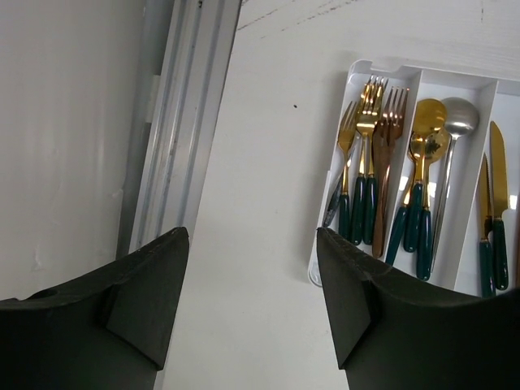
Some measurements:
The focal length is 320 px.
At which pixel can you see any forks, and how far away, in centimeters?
370,163, 39 cm
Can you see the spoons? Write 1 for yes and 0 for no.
1
